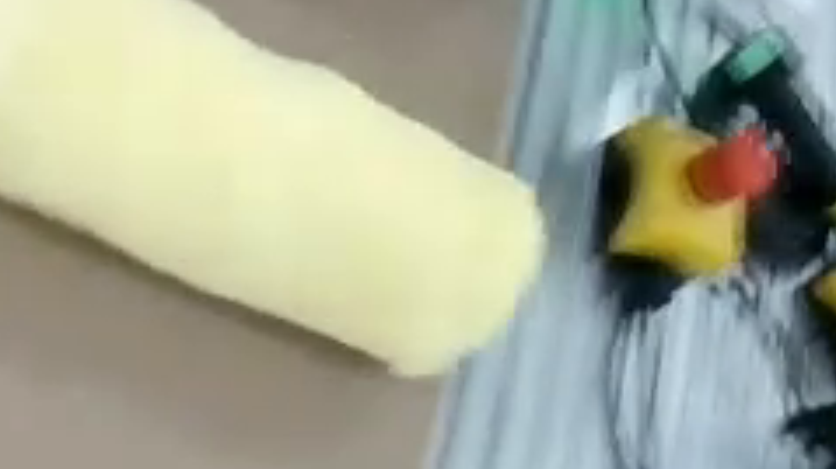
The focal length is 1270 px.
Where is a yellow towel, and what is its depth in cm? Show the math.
Position in the image: (204, 131)
Edges: (134, 260), (254, 46)
Span in pixels = sqrt((254 - 134)^2 + (260 - 46)^2) = 245 px
True span ≈ 7.4 cm
Depth = focal length * true span / span in pixels = 1270 * 7.4 / 245 = 38.4 cm
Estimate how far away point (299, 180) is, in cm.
37.4
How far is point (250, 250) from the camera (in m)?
0.384
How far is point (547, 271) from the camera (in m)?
0.730
